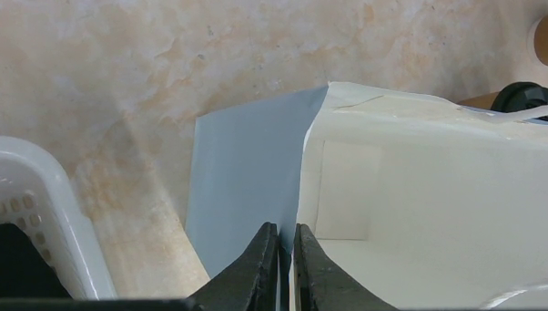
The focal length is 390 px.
How far from the camera would you say the white plastic basket at (2, 157) is? Answer in m.
=> 0.239 m
Need depth of the surface at (360, 243) from the camera. Answer in m.
=> 0.398 m
Looking from the camera, how much further away is the surface at (360, 69) than the surface at (265, 271)? Answer in m.
=> 0.336 m
Range to the surface at (302, 281)? Answer in m.
=> 0.092 m
Which of the surface at (25, 102) and the surface at (97, 268) is the camera farther from?
=> the surface at (25, 102)
If I'm looking through this camera, how far away is the surface at (89, 292)? Answer in m.
=> 0.260 m
Distance from the white plastic basket at (2, 157) to the surface at (89, 292)? Answer in m.
=> 0.101 m
